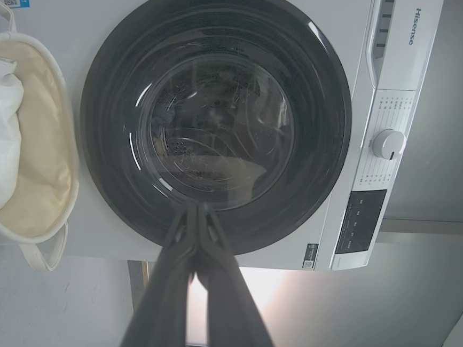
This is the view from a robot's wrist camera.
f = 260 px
If the image were rotated a full 360 degrees, which side would the knob be on, right or left?
A. left B. right
Answer: B
Pushing the knob leftward: does that bring it nearer the image centre?
A. yes B. no
Answer: A
